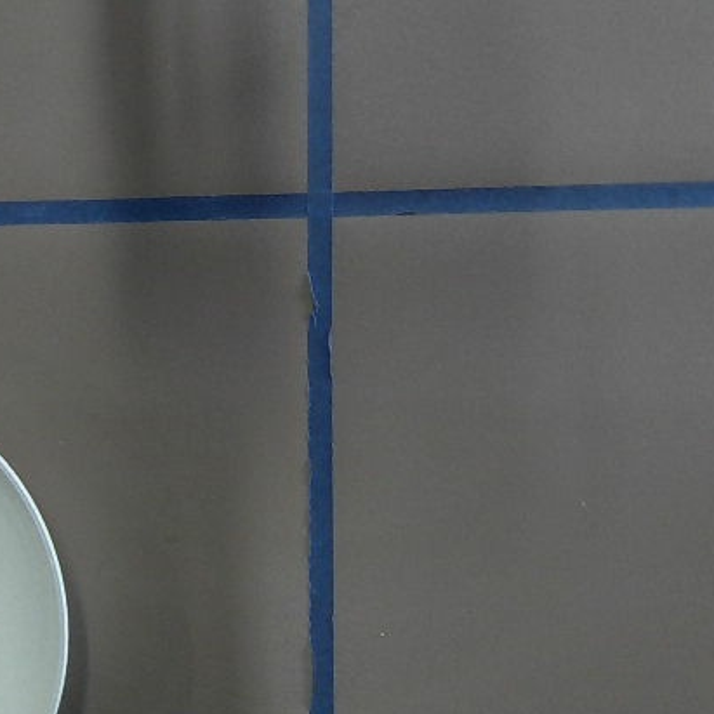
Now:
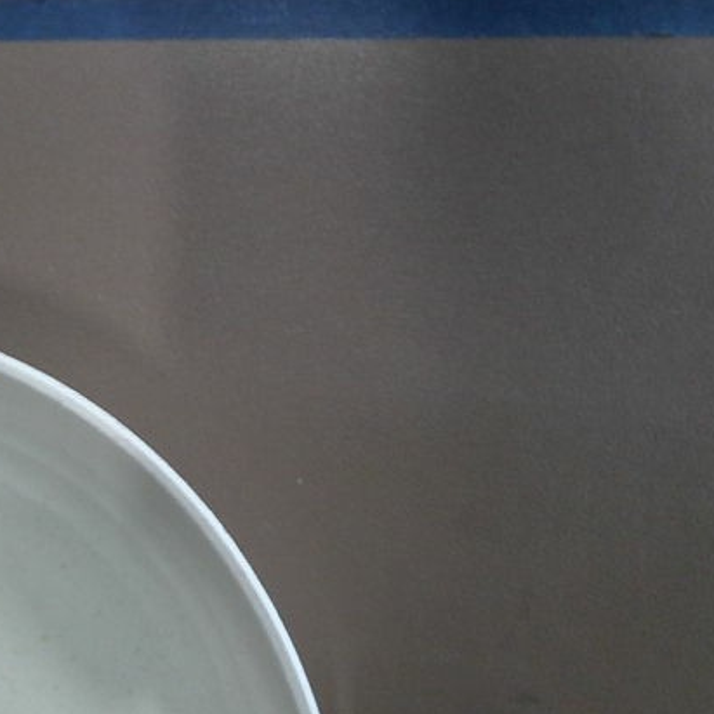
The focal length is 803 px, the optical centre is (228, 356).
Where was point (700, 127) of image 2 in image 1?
[240, 264]
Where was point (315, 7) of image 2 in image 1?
[58, 208]
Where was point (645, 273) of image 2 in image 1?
[217, 335]
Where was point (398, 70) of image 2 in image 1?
[99, 239]
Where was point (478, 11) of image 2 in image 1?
[135, 209]
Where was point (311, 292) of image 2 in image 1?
[63, 350]
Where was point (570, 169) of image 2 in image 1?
[181, 285]
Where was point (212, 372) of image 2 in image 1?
[17, 391]
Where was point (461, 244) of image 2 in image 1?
[132, 323]
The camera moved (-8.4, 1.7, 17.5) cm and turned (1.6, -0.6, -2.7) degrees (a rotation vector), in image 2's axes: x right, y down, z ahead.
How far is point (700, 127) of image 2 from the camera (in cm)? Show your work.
Match in image 1: (240, 264)
Lens distortion: small
With the camera's turn undone = (240, 264) rotated by (-1.6, 0.6, 2.7) degrees = (252, 287)
Disparity in x = 252 - 700 = -448 px
Pixels from centre = 252 - 228 = 24 px
Depth = (focal length * move right - pixels from centre * move ahead) / disparity = (803 * (-8.4) - 24 * 17.5) / (-448) = (-6745.2 - 420) / (-448) = -7165.2 / (-448) = 16.0 cm
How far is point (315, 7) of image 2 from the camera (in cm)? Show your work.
Match in image 1: (58, 208)
Lens distortion: small
With the camera's turn undone = (58, 208) rotated by (-1.6, 0.6, 2.7) degrees = (74, 224)
Disparity in x = 74 - 315 = -241 px
Pixels from centre = 74 - 228 = -154 px
Depth = (focal length * move right - pixels from centre * move ahead) / disparity = (803 * (-8.4) - (-154) * 17.5) / (-241) = (-6745.2 - (-2695)) / (-241) = -4050.2 / (-241) = 16.8 cm
